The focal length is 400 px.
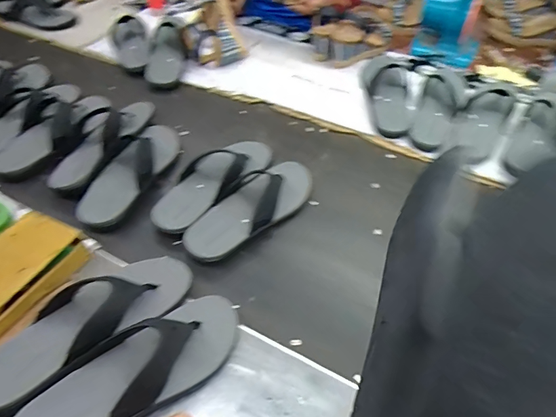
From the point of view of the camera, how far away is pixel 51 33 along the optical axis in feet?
4.009

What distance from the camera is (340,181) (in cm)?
81.7

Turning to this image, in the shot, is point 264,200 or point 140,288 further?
point 264,200

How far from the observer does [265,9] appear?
1.314 metres

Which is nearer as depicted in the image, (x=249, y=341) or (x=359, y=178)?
(x=249, y=341)

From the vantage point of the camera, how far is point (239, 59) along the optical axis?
3.624ft

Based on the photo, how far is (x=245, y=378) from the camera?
51.9 centimetres

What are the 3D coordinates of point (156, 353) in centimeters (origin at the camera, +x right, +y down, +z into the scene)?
(-14.1, 16.8, 46.0)

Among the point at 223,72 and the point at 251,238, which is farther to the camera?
the point at 223,72

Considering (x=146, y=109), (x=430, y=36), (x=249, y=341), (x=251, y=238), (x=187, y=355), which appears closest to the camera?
(x=187, y=355)

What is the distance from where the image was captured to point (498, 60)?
1.278 meters

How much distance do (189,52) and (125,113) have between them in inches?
12.49

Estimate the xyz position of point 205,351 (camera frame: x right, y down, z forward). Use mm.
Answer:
(-94, 187, 516)

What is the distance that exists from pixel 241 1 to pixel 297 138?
608 mm

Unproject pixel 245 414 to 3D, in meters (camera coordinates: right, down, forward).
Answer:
(-0.041, 0.255, 0.490)

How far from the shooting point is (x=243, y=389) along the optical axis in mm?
509

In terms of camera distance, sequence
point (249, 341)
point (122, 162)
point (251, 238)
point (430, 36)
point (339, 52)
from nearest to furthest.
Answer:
1. point (249, 341)
2. point (251, 238)
3. point (122, 162)
4. point (339, 52)
5. point (430, 36)

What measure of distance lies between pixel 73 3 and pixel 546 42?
1.553m

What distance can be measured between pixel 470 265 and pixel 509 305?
4.1 cm

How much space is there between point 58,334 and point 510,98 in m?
1.044

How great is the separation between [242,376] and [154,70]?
812 mm

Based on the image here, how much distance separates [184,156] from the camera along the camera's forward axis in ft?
2.672

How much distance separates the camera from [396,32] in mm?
1256
